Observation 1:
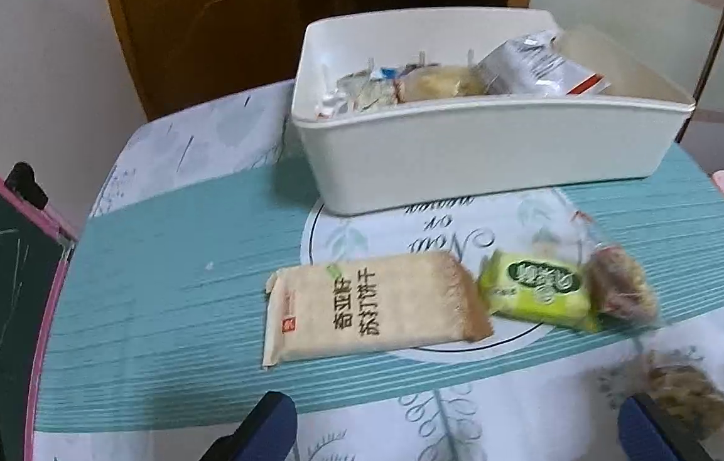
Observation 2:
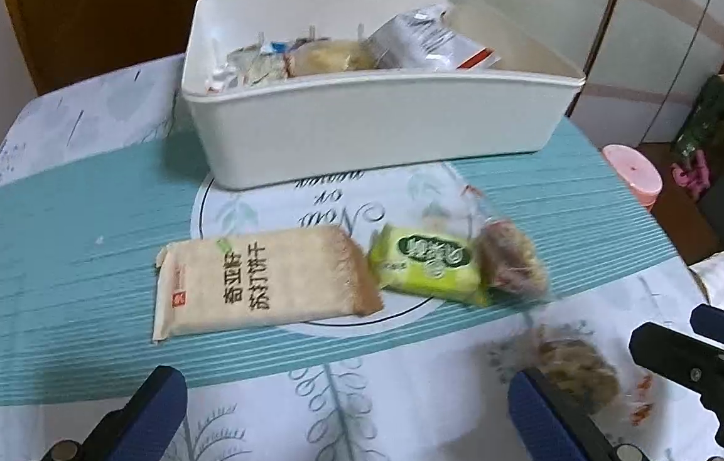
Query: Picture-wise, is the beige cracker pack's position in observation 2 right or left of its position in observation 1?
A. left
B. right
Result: A
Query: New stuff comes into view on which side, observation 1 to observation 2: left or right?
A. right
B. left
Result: A
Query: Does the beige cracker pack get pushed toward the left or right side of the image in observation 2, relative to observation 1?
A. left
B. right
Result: A
